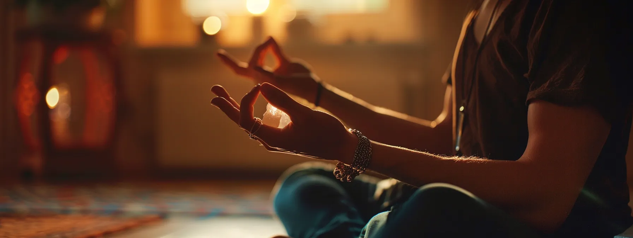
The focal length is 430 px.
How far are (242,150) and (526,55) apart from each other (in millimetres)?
2106

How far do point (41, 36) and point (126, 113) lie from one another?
1.89ft

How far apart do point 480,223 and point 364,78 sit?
2008 millimetres

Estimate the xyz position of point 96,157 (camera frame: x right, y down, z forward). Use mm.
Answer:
(-1193, 210, 2355)

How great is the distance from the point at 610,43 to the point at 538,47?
68 mm

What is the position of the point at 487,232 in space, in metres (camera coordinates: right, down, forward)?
(0.17, 0.11, 0.44)

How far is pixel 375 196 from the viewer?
0.79 meters

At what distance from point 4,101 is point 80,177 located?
2.36 ft

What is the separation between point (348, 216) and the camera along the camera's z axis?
71cm

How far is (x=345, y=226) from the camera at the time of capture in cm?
68

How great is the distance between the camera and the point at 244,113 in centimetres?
49

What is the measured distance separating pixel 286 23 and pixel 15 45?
1.57m

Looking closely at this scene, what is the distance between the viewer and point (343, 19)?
2729mm

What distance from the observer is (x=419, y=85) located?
2529 mm

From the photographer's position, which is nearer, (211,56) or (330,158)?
(330,158)

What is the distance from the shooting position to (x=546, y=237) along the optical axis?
1.64 feet

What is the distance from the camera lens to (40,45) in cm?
229

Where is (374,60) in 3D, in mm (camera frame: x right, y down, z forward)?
(347, -349, 2568)

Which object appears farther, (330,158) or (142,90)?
(142,90)

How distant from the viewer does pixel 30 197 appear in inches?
66.1

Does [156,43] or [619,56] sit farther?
[156,43]
